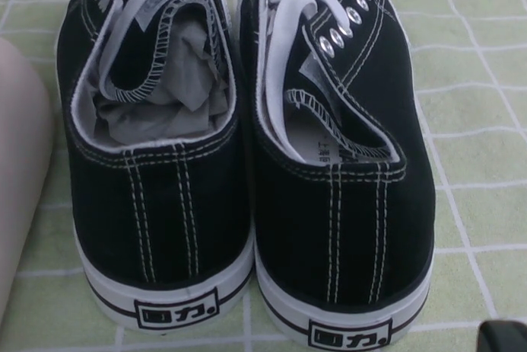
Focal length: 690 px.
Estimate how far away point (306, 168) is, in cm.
20.6
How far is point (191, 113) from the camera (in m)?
0.251
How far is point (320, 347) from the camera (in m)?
0.251
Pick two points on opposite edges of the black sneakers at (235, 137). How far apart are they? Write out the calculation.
True span ≈ 11.5 cm
Edge pixels: (65, 126), (424, 150)
Span in the image = √((424 - 65)² + (150 - 126)²) = 360 px
